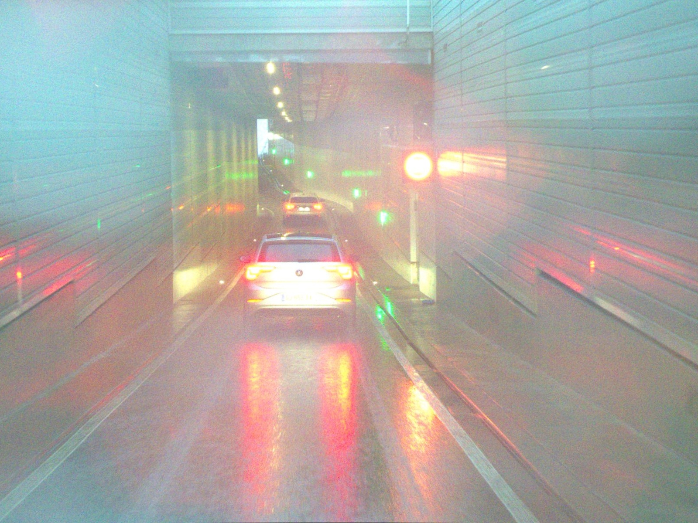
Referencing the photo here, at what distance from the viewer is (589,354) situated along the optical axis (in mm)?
13471

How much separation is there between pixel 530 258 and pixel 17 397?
23.2 ft

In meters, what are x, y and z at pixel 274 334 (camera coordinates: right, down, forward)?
(-1.07, 1.04, 21.28)

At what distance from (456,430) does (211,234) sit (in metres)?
22.9

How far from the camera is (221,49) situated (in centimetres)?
2736

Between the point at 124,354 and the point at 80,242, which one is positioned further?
the point at 124,354

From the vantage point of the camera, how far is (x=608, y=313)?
12.6 metres

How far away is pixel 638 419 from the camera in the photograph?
11622 mm

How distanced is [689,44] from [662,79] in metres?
0.69

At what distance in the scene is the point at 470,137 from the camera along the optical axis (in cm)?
2362

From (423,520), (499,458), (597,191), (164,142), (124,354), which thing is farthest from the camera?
(164,142)

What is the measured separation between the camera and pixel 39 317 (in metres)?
13.0

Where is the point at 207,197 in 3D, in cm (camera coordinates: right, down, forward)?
(-313, -141, 3307)

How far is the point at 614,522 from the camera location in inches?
320

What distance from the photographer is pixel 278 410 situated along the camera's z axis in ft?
69.5

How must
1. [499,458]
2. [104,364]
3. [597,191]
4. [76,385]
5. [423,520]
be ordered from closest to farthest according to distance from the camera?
[423,520], [499,458], [597,191], [76,385], [104,364]

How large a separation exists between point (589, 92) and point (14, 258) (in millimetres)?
5123

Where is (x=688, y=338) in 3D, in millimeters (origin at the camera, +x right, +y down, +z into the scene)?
(2229, 501, 9860)

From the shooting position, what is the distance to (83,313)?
50.5 ft

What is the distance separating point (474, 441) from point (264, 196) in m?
10.2

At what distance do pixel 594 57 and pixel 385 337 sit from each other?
889cm

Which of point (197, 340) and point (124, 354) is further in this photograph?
point (197, 340)

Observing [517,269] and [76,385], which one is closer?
[76,385]
